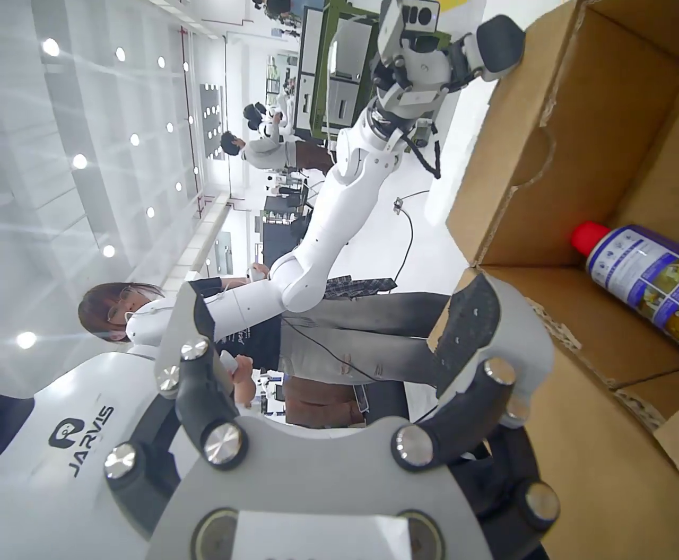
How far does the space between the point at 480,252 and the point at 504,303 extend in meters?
0.207

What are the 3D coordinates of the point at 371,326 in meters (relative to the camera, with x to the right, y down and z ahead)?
(0.151, 0.202, 0.970)

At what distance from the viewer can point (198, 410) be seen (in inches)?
2.61

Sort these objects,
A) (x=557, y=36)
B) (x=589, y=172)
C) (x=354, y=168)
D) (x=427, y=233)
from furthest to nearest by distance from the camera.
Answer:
(x=427, y=233)
(x=354, y=168)
(x=589, y=172)
(x=557, y=36)

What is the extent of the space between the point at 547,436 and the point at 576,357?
6.4cm

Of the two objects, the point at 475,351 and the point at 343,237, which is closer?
the point at 475,351

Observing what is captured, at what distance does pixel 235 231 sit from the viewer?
221.93 inches

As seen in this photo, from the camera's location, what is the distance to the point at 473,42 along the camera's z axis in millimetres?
233

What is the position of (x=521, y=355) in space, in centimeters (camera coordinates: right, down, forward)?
(5.5, 2.3, 7.0)

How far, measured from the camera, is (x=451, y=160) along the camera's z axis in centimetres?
54.1

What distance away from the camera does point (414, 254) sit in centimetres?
173.6

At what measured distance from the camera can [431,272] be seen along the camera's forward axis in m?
1.533

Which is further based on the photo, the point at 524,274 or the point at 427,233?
the point at 427,233

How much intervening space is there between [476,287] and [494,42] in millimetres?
289

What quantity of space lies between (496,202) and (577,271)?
0.146 m

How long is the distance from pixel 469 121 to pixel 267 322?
31.03 inches

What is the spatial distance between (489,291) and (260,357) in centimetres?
84.3

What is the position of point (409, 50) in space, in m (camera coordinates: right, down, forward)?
(0.082, -0.233, 0.247)

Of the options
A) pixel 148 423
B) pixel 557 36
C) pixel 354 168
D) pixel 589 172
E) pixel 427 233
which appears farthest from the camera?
pixel 427 233

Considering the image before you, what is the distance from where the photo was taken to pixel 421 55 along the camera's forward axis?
25.0 centimetres

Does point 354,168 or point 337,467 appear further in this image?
point 354,168

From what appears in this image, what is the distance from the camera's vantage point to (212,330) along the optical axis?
0.099 metres

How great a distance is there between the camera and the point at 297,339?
2.850 ft
